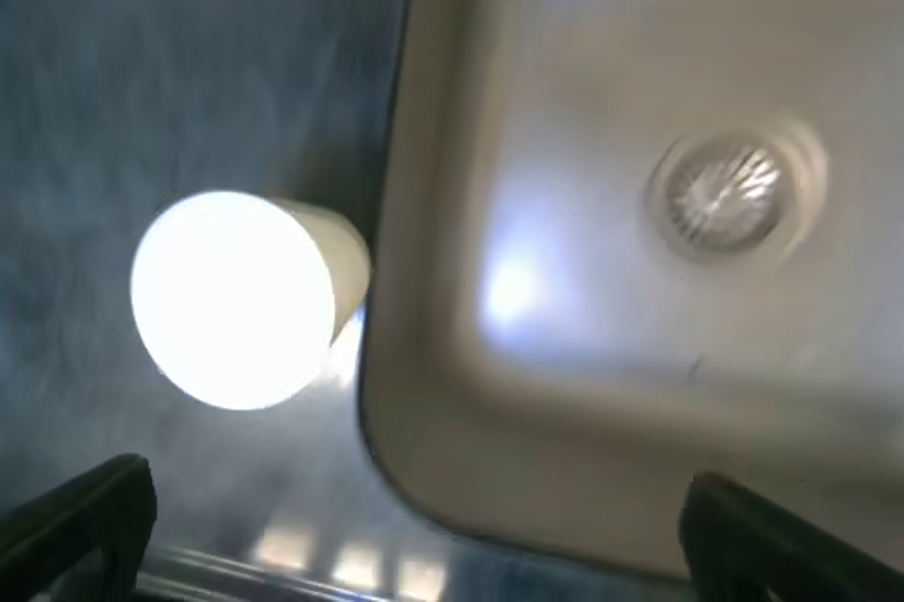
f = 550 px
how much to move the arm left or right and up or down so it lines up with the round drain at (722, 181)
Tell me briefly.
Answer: About 0.126 m to the right and 0.012 m up.
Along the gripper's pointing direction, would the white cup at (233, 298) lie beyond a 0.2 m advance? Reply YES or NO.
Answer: NO
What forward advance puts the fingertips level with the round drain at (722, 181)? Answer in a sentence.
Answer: I'd say 0.166 m.
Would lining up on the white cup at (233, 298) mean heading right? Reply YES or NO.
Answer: NO
